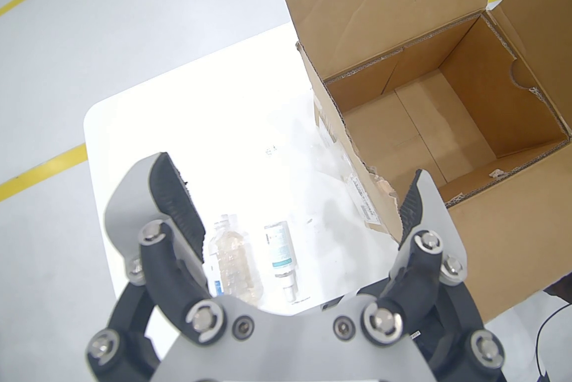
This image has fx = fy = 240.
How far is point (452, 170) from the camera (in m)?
0.458
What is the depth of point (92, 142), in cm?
54.7
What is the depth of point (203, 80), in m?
0.551
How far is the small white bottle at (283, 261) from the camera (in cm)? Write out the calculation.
Real size ≈ 14.6 cm
Opposite edges: (275, 223), (293, 302)
Size in pixels = √((293 − 275)² + (302 − 223)²) = 81 px
Depth = focal length × real size ÷ size in pixels = 240 × 14.6 ÷ 81 = 43.3 cm
